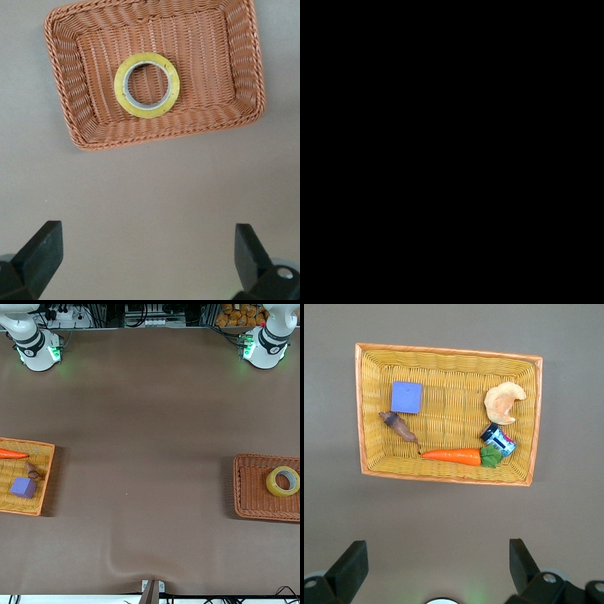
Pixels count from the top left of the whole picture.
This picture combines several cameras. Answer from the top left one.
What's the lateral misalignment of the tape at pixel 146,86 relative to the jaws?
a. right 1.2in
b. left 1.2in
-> b. left 1.2in
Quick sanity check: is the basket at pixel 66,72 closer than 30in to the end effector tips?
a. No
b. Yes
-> b. Yes
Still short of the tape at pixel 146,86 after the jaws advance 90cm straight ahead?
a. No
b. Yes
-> a. No
